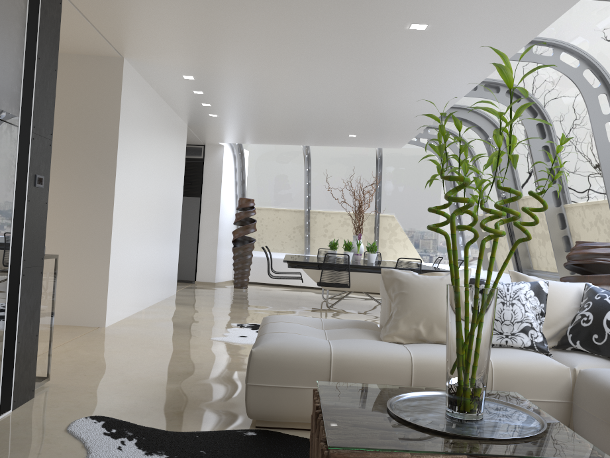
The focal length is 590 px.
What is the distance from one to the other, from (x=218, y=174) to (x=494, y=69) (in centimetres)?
738

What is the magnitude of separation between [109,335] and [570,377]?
4.30m

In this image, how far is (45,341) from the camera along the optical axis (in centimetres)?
389

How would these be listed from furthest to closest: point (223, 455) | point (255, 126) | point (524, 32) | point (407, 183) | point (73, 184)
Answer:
point (407, 183)
point (255, 126)
point (73, 184)
point (524, 32)
point (223, 455)

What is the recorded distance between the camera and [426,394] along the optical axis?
2623mm

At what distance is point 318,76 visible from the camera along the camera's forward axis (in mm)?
6567

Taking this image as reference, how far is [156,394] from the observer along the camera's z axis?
3.88m

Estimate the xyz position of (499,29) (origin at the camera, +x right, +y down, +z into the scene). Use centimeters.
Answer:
(160, -163, 480)

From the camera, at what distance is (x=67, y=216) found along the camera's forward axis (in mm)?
6329

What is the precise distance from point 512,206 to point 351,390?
705cm

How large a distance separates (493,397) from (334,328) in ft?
5.52

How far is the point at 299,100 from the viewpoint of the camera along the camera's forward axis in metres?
7.76

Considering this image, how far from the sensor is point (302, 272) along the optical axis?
12.8m

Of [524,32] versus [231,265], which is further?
[231,265]

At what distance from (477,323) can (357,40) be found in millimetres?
3672

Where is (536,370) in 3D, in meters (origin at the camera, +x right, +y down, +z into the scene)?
(1.31, 0.80, 3.30)

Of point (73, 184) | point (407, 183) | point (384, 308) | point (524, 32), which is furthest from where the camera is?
point (407, 183)

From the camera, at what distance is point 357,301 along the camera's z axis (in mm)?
10673

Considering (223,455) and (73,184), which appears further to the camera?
(73,184)

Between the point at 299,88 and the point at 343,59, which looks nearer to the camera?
the point at 343,59

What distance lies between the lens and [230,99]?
7.97m

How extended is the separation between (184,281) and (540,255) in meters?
7.16

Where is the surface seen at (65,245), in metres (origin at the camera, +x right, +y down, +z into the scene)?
(-2.56, 0.18, 6.32)
